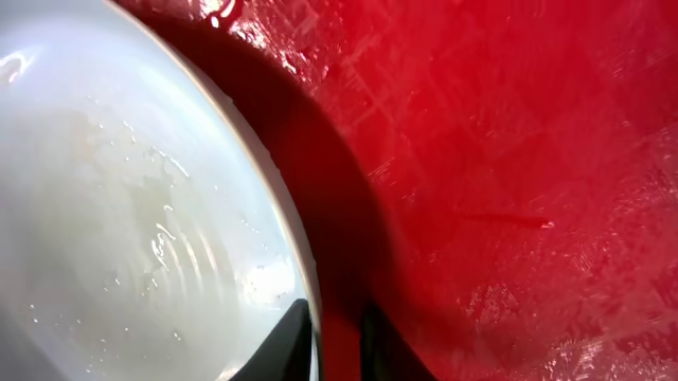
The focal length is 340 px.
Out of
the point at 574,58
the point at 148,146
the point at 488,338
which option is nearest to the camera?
the point at 574,58

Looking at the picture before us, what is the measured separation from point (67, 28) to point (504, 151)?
13.1 cm

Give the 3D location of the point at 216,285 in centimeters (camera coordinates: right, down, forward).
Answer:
(-4.0, 3.2, 11.5)

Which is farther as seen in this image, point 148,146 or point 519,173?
point 148,146

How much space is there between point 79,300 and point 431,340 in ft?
0.457

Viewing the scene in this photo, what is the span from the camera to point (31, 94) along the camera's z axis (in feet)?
0.388

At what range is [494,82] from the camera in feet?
0.239

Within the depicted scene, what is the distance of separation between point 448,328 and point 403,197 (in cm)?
3.8

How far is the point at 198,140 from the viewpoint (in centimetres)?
10.2

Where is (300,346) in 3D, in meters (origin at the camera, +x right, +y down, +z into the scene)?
(-0.008, 0.033, 0.073)

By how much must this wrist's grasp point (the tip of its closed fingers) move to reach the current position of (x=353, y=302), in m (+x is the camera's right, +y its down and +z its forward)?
(0.005, -0.003, 0.003)

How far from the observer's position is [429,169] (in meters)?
0.082

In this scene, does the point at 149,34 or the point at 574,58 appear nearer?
the point at 574,58

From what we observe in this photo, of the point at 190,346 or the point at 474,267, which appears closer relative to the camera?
the point at 474,267

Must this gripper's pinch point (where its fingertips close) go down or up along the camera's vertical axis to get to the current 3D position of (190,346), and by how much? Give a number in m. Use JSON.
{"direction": "down", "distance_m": 0.023}

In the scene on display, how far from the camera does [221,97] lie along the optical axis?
0.313 ft

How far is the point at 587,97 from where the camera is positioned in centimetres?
6.8

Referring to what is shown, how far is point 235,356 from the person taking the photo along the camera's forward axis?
0.120 metres

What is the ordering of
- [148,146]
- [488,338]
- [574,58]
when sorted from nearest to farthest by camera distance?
1. [574,58]
2. [488,338]
3. [148,146]

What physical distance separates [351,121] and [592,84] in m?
0.050

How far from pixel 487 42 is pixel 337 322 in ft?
0.269

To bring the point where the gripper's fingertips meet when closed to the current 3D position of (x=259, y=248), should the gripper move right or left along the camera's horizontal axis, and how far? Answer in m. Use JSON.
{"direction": "left", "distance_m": 0.023}

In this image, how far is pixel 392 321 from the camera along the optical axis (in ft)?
0.312

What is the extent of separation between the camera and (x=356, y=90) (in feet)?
0.270

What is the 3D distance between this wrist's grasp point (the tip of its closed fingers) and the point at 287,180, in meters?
0.040

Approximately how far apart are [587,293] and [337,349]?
67 mm

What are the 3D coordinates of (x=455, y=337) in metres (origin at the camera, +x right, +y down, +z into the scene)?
(0.032, 0.039, 0.090)
